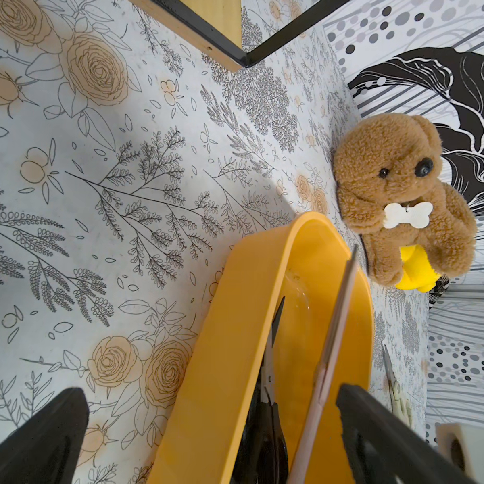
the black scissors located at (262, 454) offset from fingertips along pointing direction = 4.0 cm
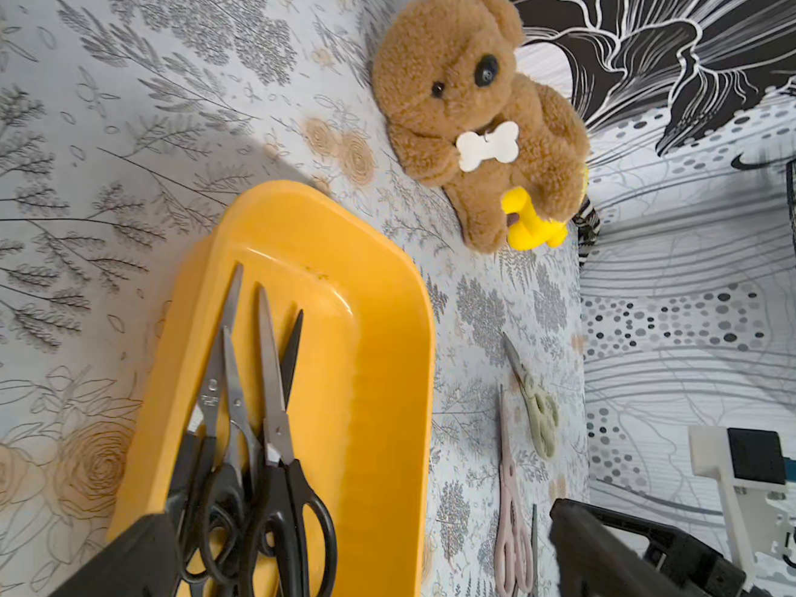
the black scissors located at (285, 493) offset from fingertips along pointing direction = 8.7 cm
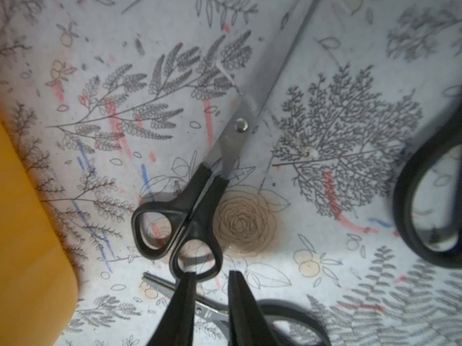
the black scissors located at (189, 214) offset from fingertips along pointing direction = 2.2 cm
